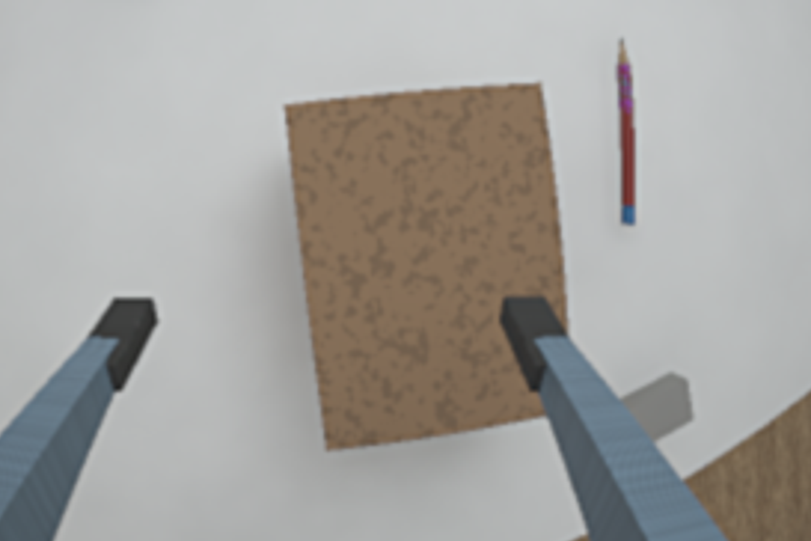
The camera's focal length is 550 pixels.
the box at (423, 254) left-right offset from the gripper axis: 3.1 cm to the right
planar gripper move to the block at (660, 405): 17.7 cm to the right, 11.9 cm down
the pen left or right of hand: Right
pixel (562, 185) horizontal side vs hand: Right
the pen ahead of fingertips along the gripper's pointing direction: 15.2 cm
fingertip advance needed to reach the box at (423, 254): 5.8 cm
